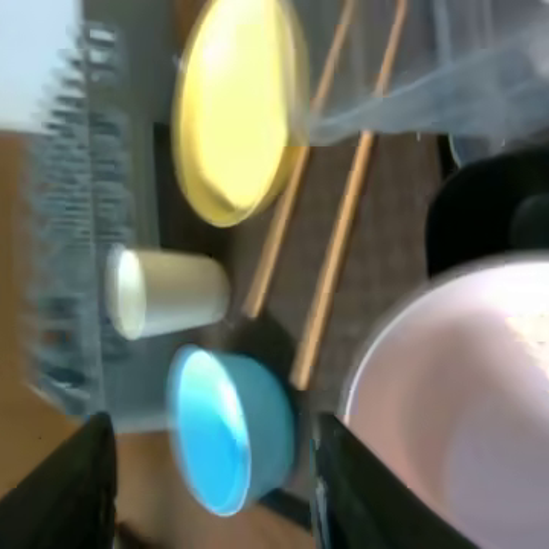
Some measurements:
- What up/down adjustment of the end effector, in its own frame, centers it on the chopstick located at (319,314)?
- Down 8.6 centimetres.
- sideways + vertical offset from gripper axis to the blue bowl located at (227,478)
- Right 1.5 centimetres; down 24.1 centimetres.
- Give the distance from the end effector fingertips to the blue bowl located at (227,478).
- 32.5 centimetres.
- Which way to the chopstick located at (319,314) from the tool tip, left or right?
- Right.
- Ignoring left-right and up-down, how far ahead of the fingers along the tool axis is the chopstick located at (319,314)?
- 20.7 centimetres.
